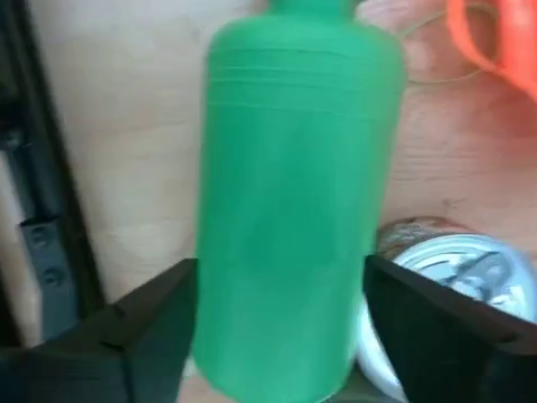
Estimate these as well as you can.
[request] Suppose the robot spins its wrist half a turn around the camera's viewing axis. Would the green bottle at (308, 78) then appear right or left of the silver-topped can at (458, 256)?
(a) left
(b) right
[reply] (b)
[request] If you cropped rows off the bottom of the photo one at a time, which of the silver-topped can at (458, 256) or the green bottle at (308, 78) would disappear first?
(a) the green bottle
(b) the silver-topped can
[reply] (b)
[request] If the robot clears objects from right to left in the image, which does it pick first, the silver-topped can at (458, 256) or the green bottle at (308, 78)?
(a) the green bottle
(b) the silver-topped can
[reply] (b)
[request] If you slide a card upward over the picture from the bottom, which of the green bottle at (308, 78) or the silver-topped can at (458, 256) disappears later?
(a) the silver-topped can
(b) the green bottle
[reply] (b)
